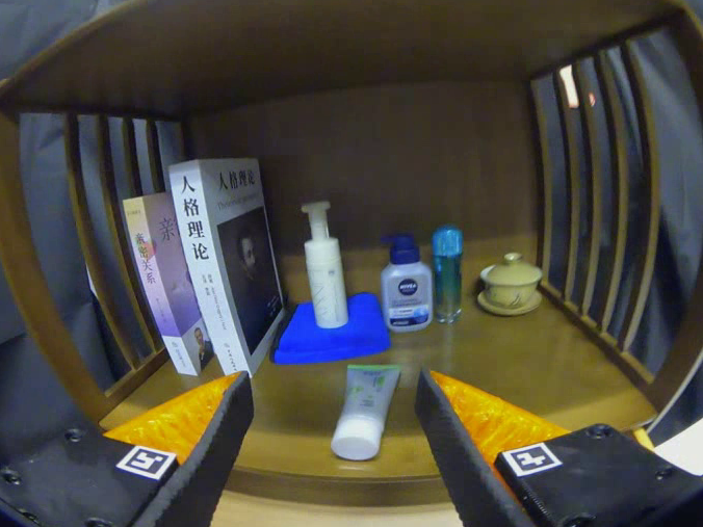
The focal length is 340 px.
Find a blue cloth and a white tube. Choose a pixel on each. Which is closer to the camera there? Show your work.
Blue cloth: at (310, 345), depth ≈ 36.9 cm
White tube: at (369, 378), depth ≈ 29.9 cm
Compare the depths: 29.9 < 36.9
Closer to the camera: white tube
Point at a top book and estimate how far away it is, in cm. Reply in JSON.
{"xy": [212, 184], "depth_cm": 31.1}
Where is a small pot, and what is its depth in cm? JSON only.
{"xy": [509, 295], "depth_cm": 39.0}
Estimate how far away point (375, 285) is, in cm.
51.2
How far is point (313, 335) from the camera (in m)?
0.386
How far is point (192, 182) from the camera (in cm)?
28.9
